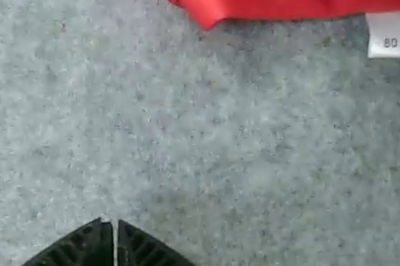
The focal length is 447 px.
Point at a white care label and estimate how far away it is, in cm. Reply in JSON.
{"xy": [391, 33], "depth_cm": 13.7}
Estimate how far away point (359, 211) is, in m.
0.132
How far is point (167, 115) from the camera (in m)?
0.141
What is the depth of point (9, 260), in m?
0.141
